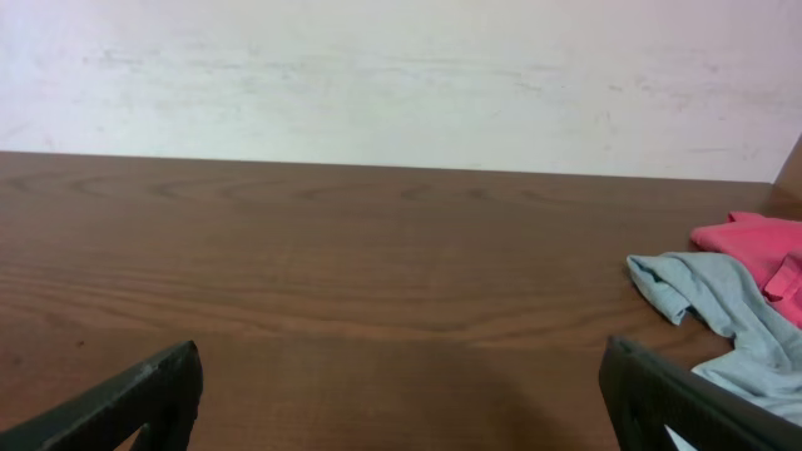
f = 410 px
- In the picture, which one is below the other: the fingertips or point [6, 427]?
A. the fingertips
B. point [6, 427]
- B. point [6, 427]
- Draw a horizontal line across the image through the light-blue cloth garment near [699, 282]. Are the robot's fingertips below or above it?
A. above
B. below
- B. below
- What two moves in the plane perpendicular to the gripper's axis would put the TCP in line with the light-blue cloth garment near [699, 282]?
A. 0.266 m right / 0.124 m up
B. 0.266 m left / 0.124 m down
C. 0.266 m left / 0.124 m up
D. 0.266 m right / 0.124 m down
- D. 0.266 m right / 0.124 m down
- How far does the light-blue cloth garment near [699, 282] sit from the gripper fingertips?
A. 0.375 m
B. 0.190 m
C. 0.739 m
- A. 0.375 m
